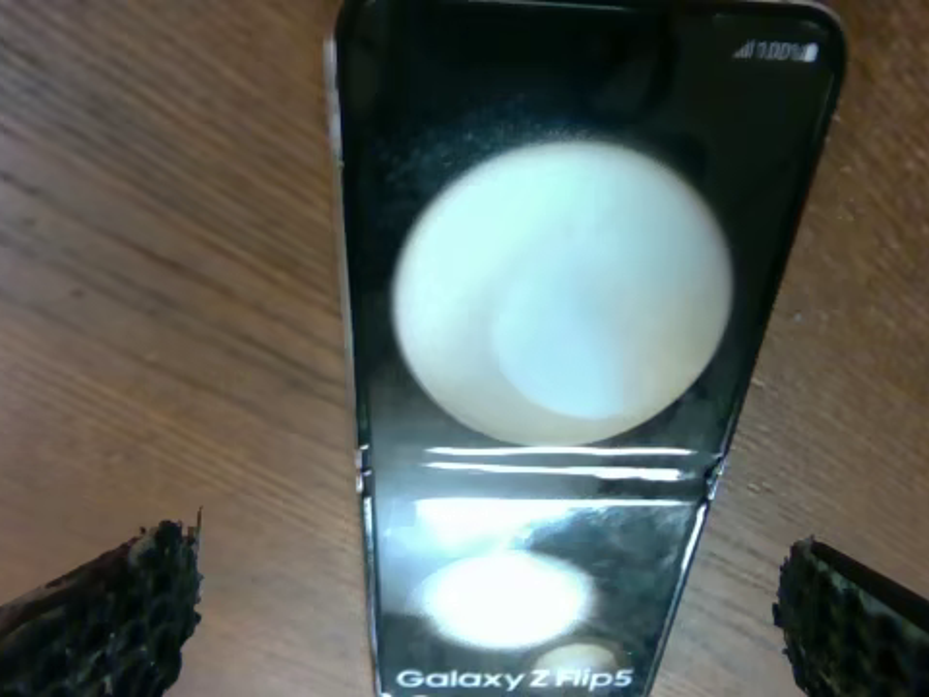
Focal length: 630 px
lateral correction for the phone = Right.
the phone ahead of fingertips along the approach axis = 3.2 centimeters.
